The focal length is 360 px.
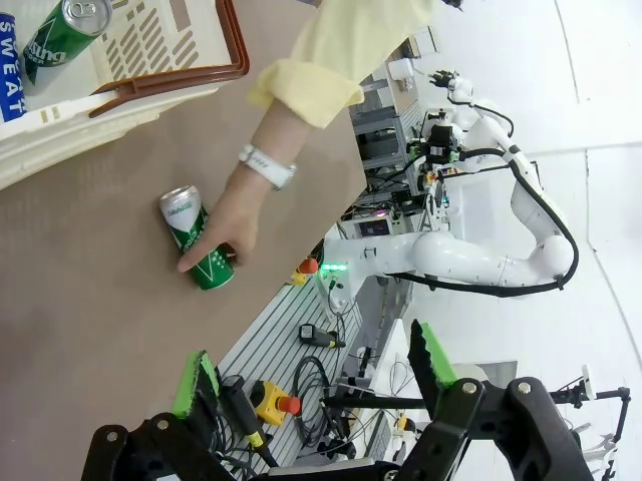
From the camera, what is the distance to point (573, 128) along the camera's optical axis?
340.6cm

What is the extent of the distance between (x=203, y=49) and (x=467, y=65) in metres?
4.232

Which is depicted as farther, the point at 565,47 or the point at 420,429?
the point at 565,47

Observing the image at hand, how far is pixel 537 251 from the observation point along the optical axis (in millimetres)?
834

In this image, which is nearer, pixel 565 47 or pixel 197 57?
pixel 197 57

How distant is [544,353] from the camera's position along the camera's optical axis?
3.008 meters

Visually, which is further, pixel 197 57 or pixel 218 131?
pixel 218 131

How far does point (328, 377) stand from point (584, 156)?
167.38 inches

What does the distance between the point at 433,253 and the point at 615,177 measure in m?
4.286

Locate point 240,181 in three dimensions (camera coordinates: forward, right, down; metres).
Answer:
(0.406, -0.092, -0.074)

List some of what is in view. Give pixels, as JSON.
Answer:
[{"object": "blue can", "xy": [9, 85]}]

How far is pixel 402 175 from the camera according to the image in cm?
278.9

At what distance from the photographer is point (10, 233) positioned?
0.258 metres

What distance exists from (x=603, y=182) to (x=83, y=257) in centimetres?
500.1

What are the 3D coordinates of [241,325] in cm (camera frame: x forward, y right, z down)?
(55.9, -12.6, 12.5)

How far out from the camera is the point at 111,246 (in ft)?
1.209

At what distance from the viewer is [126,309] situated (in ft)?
1.245

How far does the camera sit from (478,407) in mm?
91
